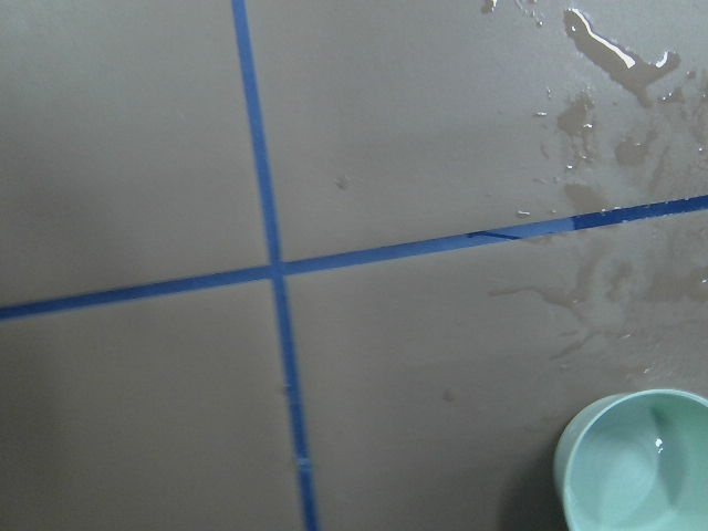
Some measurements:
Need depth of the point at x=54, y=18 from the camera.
0.369 metres.

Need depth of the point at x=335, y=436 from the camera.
0.355 metres.

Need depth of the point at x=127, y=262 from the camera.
0.360 metres.

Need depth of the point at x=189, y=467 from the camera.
0.352 metres.

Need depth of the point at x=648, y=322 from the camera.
0.360 metres.

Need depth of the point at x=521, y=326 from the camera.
0.360 metres.

